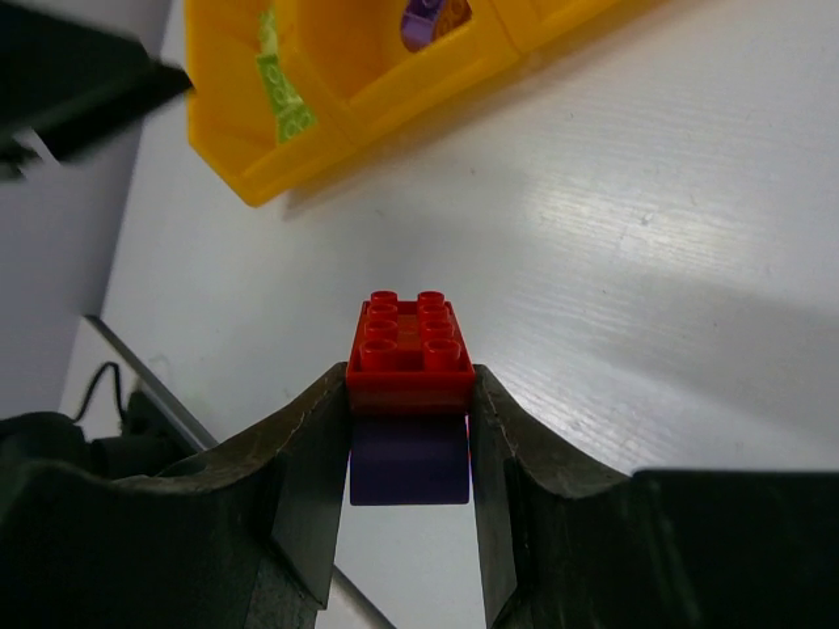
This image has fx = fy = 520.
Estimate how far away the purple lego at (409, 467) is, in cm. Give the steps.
True size ≈ 2.1 cm
Edges: (408, 417), (410, 504)
Size in pixels = √((410 − 408)² + (504 − 417)²) = 87 px
Distance from the camera = focal length × true size ÷ size in pixels = 520 × 2.1 ÷ 87 = 12.6 cm
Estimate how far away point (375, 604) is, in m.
0.332
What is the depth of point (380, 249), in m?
0.352
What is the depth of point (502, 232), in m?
0.293
